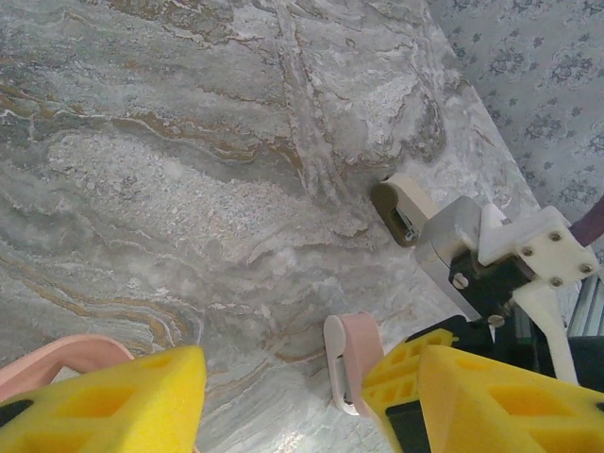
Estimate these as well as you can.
| end effector lateral offset to the tan stapler near x=401, y=209 | 77mm right |
| gripper approach offset of the tan stapler near x=401, y=209 | 223mm |
